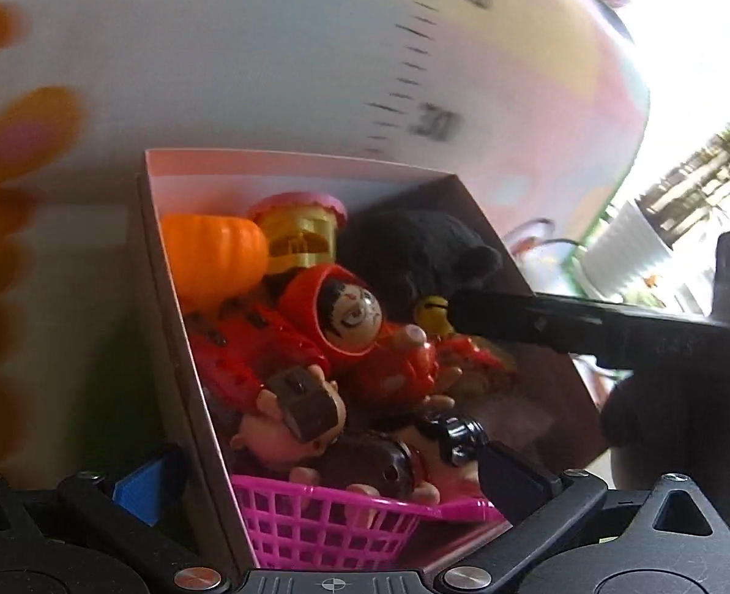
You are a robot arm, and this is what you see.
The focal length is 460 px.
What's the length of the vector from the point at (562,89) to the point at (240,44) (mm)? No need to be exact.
240

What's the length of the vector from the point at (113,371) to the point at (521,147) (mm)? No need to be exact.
310

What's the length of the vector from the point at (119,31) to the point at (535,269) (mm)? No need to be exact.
381

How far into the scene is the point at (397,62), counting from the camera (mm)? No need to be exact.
243

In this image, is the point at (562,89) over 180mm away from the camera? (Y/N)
Y

